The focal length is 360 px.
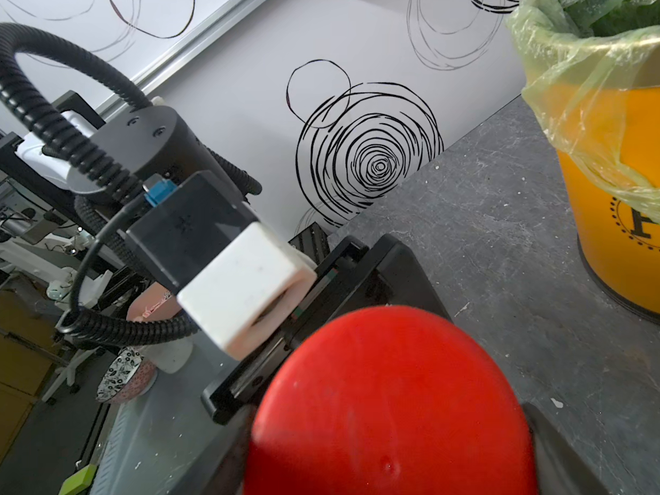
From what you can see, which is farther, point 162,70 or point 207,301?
point 162,70

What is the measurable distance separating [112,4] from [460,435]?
713mm

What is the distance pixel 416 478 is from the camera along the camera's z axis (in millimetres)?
70

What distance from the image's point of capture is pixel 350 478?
0.073m

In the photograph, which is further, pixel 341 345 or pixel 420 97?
pixel 420 97

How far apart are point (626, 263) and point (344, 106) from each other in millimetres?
541

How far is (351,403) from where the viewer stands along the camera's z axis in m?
0.078

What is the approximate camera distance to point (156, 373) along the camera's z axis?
31.69 inches

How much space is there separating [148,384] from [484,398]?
0.833m

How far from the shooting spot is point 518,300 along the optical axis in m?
0.400

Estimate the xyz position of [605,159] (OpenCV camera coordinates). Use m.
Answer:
(0.182, -0.054, 0.208)

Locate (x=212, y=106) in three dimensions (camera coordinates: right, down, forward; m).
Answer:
(-0.202, -0.235, 0.660)

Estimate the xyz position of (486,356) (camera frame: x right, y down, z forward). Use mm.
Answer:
(37, 24, 80)

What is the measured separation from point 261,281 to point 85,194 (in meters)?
0.102

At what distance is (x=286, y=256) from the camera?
0.402ft

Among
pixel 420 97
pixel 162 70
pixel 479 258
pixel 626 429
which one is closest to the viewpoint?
pixel 626 429

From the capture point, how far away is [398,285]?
0.171 meters

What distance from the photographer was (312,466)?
0.250ft

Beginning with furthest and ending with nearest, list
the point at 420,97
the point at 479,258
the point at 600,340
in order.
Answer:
the point at 420,97
the point at 479,258
the point at 600,340

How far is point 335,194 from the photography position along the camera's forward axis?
78.0 cm

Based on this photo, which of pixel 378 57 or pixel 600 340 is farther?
pixel 378 57

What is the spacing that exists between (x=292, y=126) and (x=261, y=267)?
620 millimetres

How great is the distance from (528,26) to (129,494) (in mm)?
776
